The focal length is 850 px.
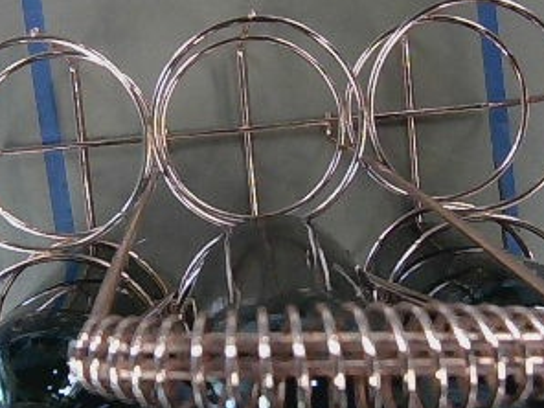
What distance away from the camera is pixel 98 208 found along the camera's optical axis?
0.449 meters

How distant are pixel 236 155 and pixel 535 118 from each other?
0.530ft

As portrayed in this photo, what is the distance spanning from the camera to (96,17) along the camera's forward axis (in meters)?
0.442

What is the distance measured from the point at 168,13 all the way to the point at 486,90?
17.3 cm

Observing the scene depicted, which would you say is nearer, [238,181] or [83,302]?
[83,302]

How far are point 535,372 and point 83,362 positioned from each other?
0.075m

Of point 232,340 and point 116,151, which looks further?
point 116,151

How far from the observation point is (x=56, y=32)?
1.448 feet

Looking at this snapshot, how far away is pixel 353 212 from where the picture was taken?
455 mm

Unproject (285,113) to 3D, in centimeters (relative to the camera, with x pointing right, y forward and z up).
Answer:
(0.7, 45.0, 4.8)

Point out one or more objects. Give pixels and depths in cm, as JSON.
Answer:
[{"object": "coil-wrapped handle", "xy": [350, 340], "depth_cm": 13.9}]

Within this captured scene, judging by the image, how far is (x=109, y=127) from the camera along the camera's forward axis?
44.6cm

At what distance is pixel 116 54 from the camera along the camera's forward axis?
443 mm

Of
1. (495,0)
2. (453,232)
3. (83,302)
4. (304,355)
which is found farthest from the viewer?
(495,0)

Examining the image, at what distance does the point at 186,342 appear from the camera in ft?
0.457

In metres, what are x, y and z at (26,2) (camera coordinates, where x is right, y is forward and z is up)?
(-0.127, 0.439, 0.104)

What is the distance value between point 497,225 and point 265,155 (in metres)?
0.128

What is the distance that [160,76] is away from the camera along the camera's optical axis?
1.437 ft
